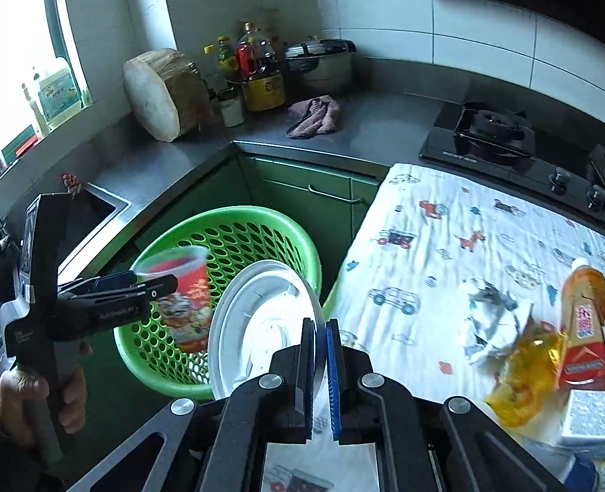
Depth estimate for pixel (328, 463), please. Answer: 6.9 inches.
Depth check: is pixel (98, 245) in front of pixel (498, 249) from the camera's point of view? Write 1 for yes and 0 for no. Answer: 0
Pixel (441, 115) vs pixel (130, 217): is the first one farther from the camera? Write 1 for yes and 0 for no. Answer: 1
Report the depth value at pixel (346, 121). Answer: 25.7 inches.
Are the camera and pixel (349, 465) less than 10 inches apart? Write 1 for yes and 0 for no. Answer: 1
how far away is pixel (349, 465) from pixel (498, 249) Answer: 11.8 inches.
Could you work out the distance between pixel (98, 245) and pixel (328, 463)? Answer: 21.5 inches.
